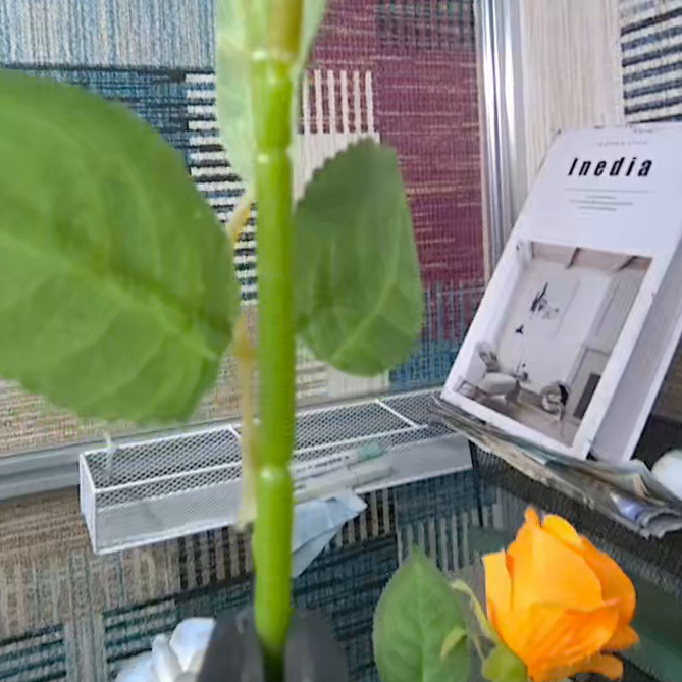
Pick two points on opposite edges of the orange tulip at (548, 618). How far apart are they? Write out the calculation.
Actual size ≈ 5.4 cm
Edges: (516, 654), (606, 556)
Size in pixels = √((606 - 516)² + (654 - 556)²) = 133 px
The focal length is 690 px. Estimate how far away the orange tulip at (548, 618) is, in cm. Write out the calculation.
Depth = focal length × actual size / size in pixels = 690 × 5.4 / 133 = 28.0 cm
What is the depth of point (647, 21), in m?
0.609
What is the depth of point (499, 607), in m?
0.302
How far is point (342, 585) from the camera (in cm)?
74.3
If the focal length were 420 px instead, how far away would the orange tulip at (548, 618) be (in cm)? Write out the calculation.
Depth = focal length × actual size / size in pixels = 420 × 5.4 / 133 = 17.1 cm
